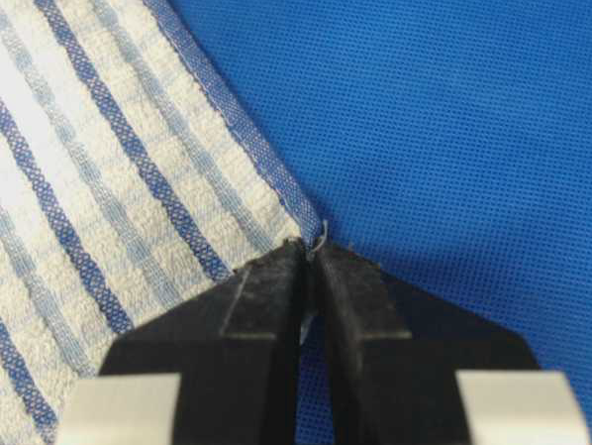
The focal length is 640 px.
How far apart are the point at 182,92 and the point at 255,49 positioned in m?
0.025

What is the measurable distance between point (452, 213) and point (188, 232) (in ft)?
0.224

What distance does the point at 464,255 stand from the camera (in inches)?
5.99

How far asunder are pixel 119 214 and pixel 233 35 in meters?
0.056

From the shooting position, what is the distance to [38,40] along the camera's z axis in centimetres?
17.9

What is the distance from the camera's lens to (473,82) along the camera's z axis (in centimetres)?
16.0

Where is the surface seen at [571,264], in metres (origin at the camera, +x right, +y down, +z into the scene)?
(0.065, 0.010, 0.151)

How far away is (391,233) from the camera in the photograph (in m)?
0.154

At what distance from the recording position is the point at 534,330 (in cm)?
14.8

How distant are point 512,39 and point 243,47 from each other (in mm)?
69

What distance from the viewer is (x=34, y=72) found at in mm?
178

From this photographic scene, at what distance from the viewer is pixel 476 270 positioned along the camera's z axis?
15.1 cm

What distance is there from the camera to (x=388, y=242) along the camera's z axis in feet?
0.505

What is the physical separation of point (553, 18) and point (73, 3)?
13.0 cm

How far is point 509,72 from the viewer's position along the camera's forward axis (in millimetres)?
160

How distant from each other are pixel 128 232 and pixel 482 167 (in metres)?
0.093

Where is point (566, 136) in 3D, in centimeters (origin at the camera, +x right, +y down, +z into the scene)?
(6.7, -2.1, 15.7)

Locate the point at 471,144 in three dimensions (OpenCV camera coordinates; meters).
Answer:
(0.043, -0.019, 0.157)
